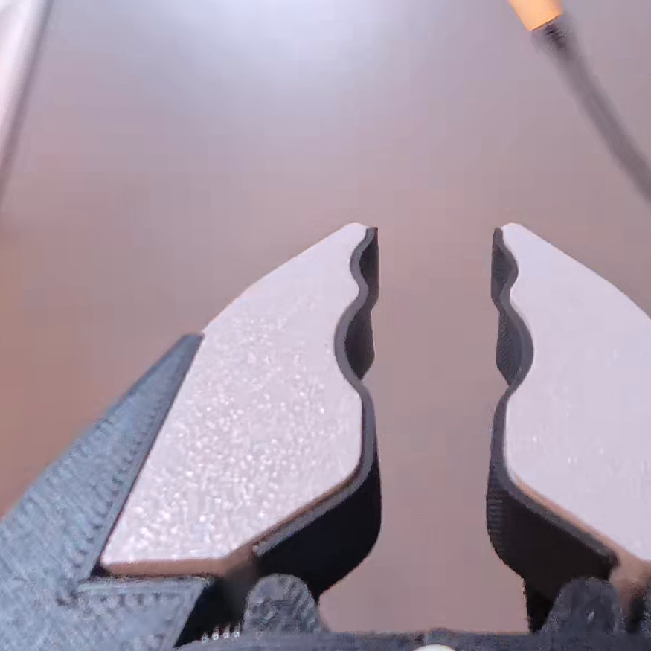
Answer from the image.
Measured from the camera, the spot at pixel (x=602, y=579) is 6.2 cm away.
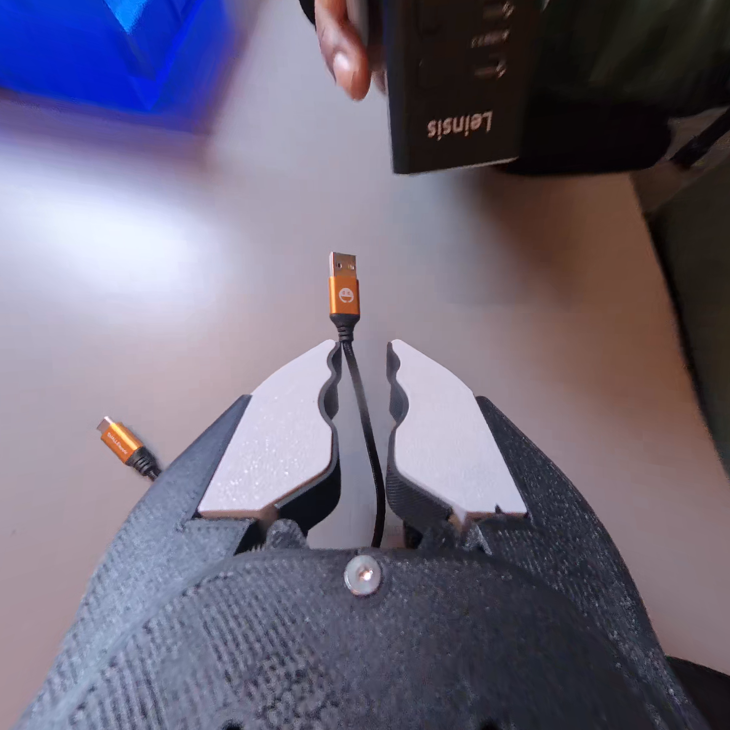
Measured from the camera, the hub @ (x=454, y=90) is 10.7 cm away.
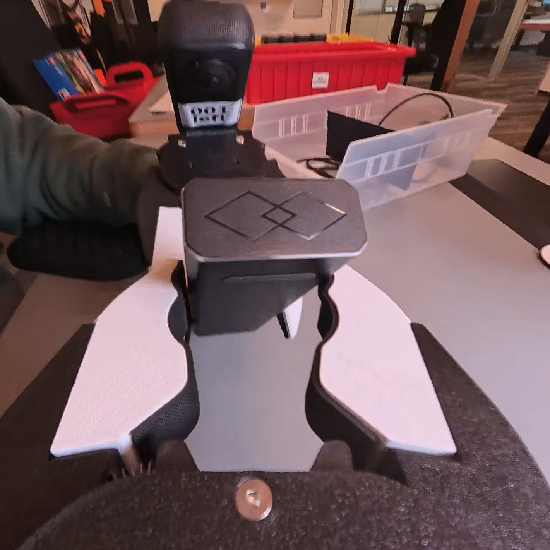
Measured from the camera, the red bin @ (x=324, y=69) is 77.6 cm away.
